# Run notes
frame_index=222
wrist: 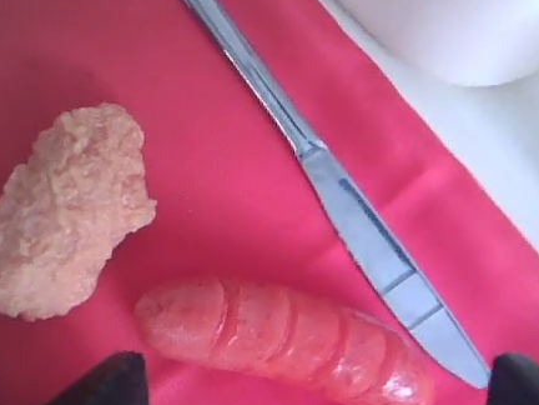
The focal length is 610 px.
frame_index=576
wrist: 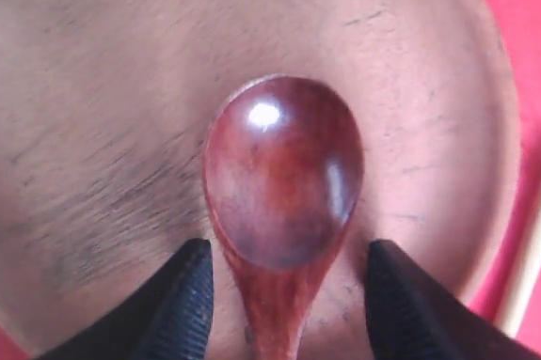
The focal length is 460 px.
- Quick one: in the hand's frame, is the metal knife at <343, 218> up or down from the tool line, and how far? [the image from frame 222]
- 0.1cm up.
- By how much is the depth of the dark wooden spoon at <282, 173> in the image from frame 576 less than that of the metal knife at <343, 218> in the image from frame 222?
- 10.3cm.
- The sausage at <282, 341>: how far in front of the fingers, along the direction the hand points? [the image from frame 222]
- 5.5cm.
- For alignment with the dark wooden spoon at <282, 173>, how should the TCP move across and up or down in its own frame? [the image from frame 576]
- 0.3cm to the left and 2.8cm up.
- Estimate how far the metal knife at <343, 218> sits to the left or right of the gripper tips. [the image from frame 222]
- 0.9cm to the right.
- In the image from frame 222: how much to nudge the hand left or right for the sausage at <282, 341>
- 1.1cm to the left.
